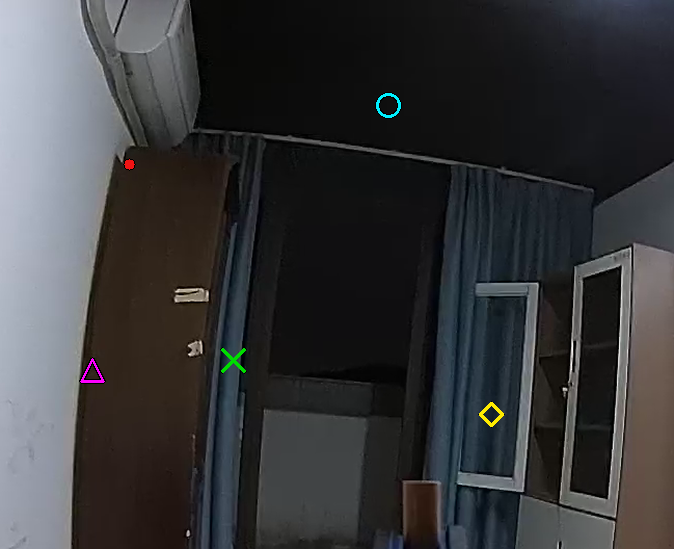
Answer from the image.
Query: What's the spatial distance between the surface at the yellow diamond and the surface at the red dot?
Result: 2.15m
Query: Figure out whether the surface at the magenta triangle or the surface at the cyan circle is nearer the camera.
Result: the surface at the magenta triangle
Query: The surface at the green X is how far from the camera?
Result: 3.20m
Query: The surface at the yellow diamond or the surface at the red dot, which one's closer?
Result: the surface at the red dot
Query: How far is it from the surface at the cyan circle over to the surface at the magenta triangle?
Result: 1.88m
